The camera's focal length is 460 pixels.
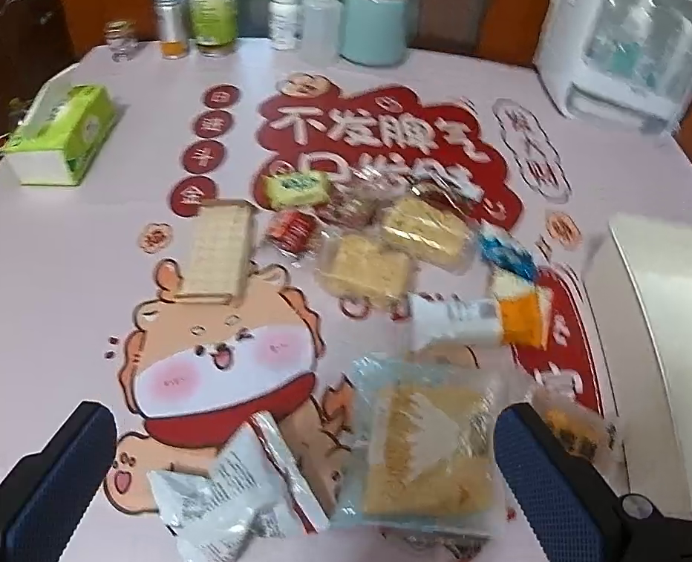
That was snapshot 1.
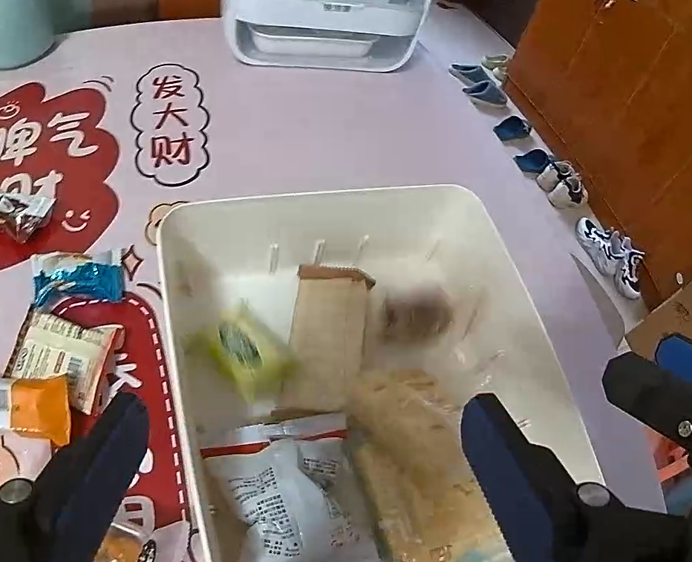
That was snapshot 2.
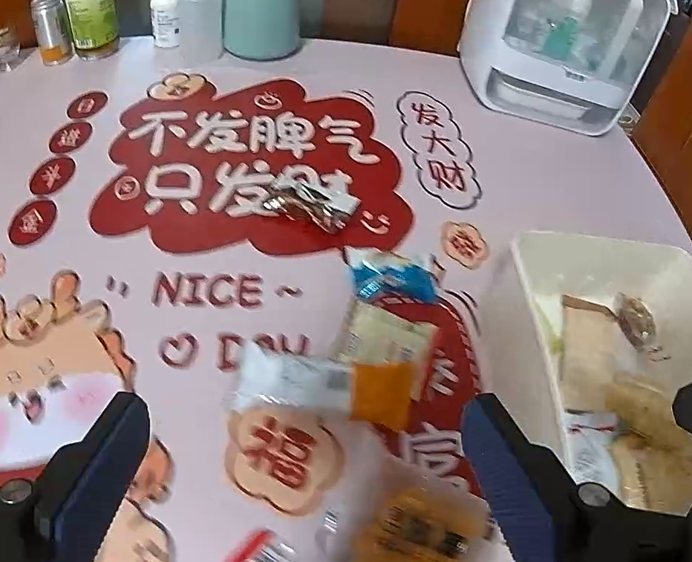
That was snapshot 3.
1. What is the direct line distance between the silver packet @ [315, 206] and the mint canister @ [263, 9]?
Around 31.3cm
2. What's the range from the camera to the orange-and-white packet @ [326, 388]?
Around 31.3cm
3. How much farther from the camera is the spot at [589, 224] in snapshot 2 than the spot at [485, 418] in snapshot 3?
153.5cm
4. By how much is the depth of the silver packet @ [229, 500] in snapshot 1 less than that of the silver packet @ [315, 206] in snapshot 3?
15.6cm
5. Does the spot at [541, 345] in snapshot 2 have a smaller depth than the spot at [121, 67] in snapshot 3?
Yes
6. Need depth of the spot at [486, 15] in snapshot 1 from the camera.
Around 69.2cm
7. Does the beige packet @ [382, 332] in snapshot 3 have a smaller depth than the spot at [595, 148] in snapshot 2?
Yes
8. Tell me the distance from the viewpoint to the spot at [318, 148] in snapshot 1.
Around 53.9cm
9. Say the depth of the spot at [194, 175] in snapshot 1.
Around 49.2cm
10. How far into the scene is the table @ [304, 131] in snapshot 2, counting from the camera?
Around 47.9cm
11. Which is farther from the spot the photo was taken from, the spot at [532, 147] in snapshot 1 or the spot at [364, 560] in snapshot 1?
The spot at [532, 147] in snapshot 1
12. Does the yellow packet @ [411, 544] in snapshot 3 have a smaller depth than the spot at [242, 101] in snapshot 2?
Yes
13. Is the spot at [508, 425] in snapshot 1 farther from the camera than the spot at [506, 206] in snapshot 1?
No
